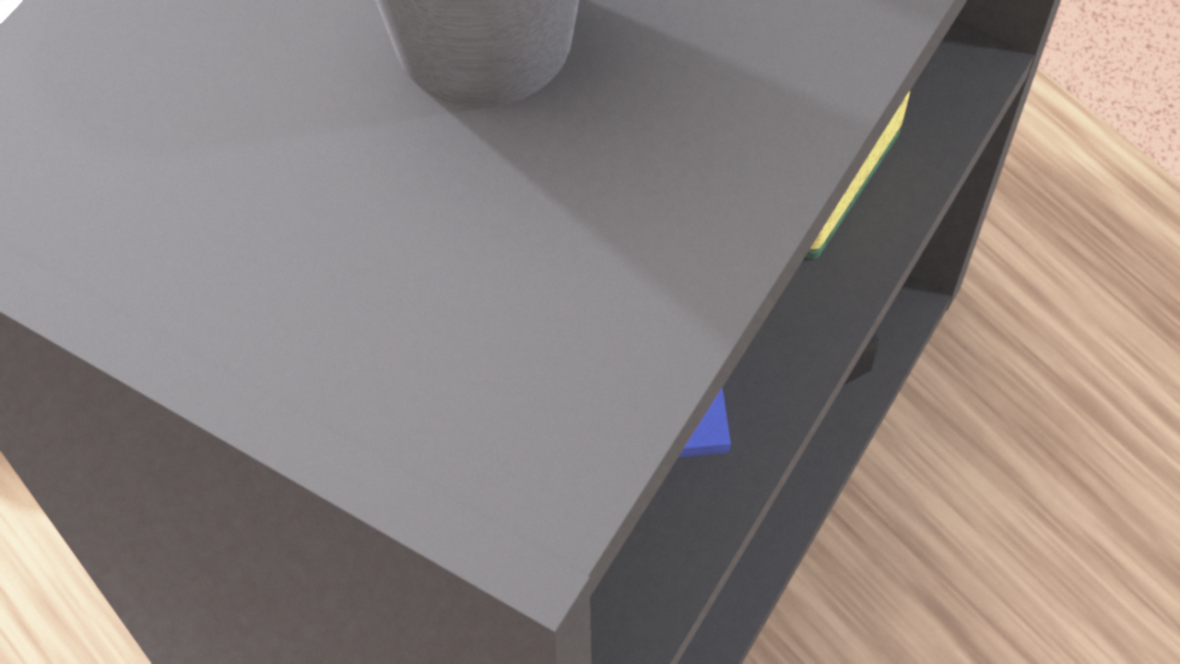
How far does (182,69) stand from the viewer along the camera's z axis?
1.497 ft

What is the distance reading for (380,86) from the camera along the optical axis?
0.45 metres

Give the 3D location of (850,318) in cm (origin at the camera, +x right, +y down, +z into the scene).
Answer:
(9.3, -0.5, 63.5)

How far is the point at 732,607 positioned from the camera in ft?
2.56

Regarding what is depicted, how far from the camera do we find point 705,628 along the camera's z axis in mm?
776

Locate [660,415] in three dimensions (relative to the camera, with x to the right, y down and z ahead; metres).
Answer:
(0.016, 0.019, 0.408)

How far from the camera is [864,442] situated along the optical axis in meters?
0.82

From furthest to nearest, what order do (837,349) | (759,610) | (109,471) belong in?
(759,610)
(837,349)
(109,471)

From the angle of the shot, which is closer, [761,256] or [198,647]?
[761,256]

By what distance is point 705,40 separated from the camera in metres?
0.46

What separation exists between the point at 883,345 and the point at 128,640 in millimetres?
371

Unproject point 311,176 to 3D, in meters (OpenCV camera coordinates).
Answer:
(-0.069, -0.038, 0.440)

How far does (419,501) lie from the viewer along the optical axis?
0.40 metres

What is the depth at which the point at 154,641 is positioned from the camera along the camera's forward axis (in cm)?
69.0

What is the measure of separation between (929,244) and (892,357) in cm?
5.6

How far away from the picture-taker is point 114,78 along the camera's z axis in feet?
1.49

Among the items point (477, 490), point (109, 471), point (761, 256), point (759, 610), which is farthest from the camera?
point (759, 610)

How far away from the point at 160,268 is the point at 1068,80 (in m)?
1.77

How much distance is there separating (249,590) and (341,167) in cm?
14.5

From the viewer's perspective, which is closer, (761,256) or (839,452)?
(761,256)

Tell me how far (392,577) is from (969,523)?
1.483 feet

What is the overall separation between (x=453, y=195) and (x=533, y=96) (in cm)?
3.5

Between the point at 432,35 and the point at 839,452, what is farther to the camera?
the point at 839,452
